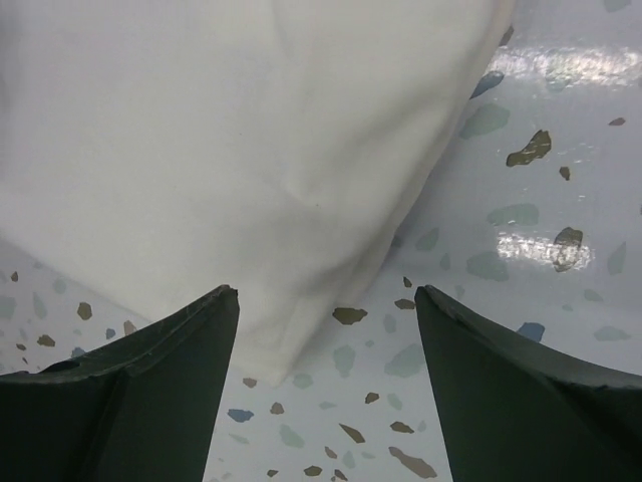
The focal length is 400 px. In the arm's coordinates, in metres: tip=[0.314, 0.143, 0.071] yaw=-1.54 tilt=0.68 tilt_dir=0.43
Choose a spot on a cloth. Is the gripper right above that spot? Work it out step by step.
Cloth: pixel (197, 146)
Where the gripper would land: (351, 264)
Error right in the picture ≈ -0.081 m
Error up in the picture ≈ 0.055 m
Picture right, in the arm's axes = (cos(yaw), sin(yaw)) = (cos(-1.54), sin(-1.54)) = (0.031, -1.000)
Picture up, in the arm's axes = (-sin(yaw), cos(yaw)) = (1.000, 0.031)
Move = error right × picture right + error up × picture up = -0.081 × (0.031, -1.000) + 0.055 × (1.000, 0.031) = (0.052, 0.083) m
New position = tip + move = (0.314, 0.143) + (0.052, 0.083) = (0.366, 0.226) m
Distance to move = √(0.052² + 0.083²) = 0.098 m
Lined up (within 0.02 m)? 0.098 ≥ 0.02, so no
